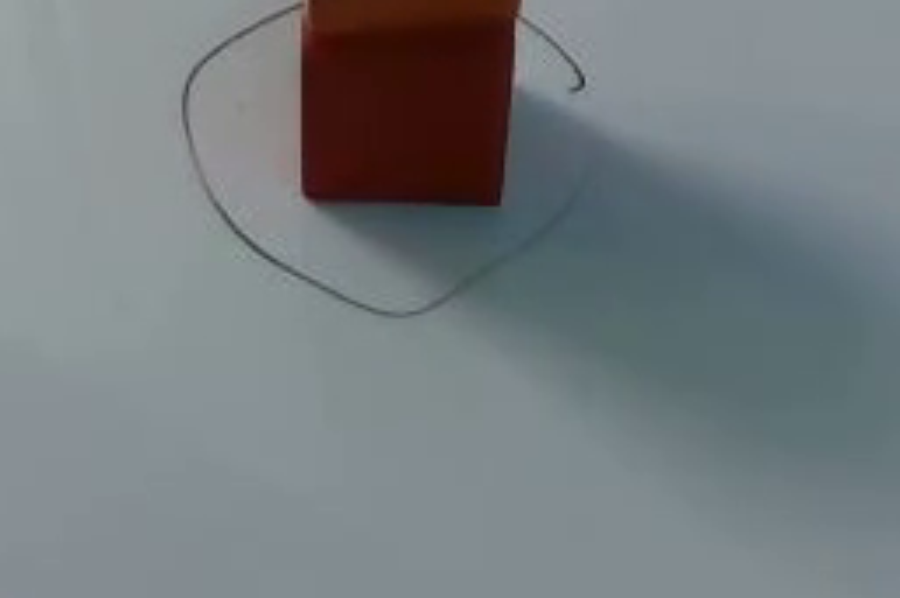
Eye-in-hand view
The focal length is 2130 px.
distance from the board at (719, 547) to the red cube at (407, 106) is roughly 127 mm
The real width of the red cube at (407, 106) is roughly 49 mm.
